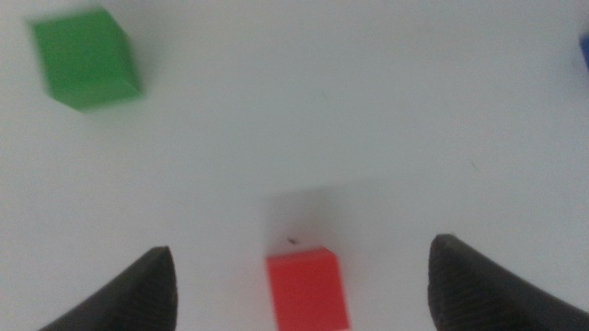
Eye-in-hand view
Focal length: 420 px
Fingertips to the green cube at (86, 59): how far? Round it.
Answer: 24 centimeters
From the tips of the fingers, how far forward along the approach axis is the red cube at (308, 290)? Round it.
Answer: 11 centimeters
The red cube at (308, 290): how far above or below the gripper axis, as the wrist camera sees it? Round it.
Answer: Down: 10 centimeters
